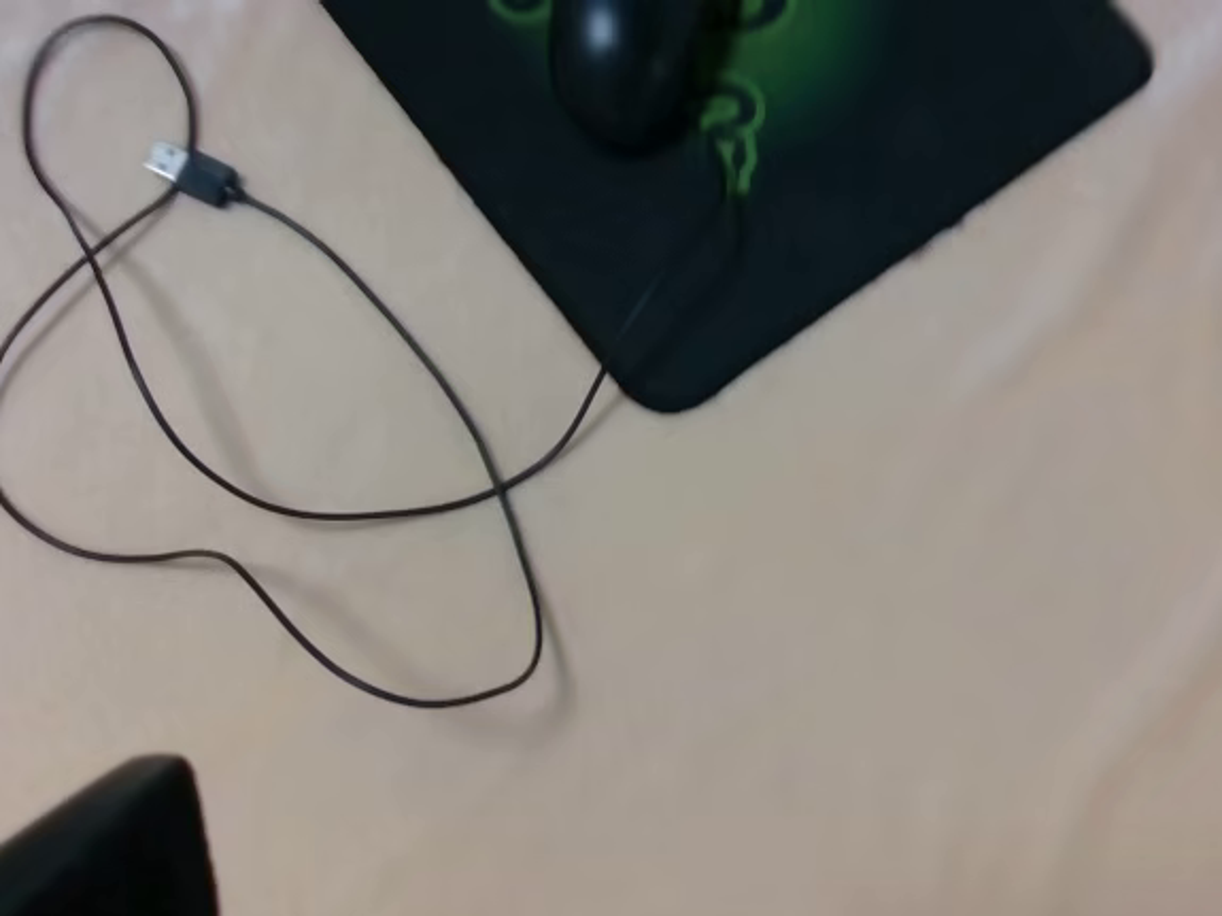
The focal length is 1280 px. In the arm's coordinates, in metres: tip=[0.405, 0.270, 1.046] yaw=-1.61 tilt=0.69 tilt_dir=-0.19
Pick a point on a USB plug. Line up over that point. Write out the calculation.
USB plug: pixel (205, 179)
Going straight down, the gripper lands at: (592, 867)
Offset right in the image ≈ -0.138 m
Offset up in the image ≈ 0.238 m
Image right, in the arm's axes = (cos(yaw), sin(yaw)) = (cos(-1.61), sin(-1.61)) = (-0.039, -0.999)
Image up, in the arm's axes = (-sin(yaw), cos(yaw)) = (0.999, -0.039)
Move = offset right · image right + offset up · image up = -0.138 · (-0.039, -0.999) + 0.238 · (0.999, -0.039) = (0.243, 0.129) m
Target = tip + move = (0.405, 0.270) + (0.243, 0.129) = (0.648, 0.399) m
Distance to move = √(0.243² + 0.129²) = 0.275 m
Lined up before moving (within 0.02 m)? 0.275 ≥ 0.02, so no
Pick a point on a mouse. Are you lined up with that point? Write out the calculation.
Mouse: pixel (621, 54)
Going straight down, the gripper lands at: (592, 867)
Offset right in the image ≈ 0.007 m
Offset up in the image ≈ 0.270 m
Image right, in the arm's axes = (cos(yaw), sin(yaw)) = (cos(-1.61), sin(-1.61)) = (-0.039, -0.999)
Image up, in the arm's axes = (-sin(yaw), cos(yaw)) = (0.999, -0.039)
Move = offset right · image right + offset up · image up = 0.007 · (-0.039, -0.999) + 0.270 · (0.999, -0.039) = (0.269, -0.018) m
Target = tip + move = (0.405, 0.270) + (0.269, -0.018) = (0.674, 0.252) m
Distance to move = √(0.269² + (-0.018)²) = 0.270 m
Lined up (within 0.02 m)? 0.270 ≥ 0.02, so no
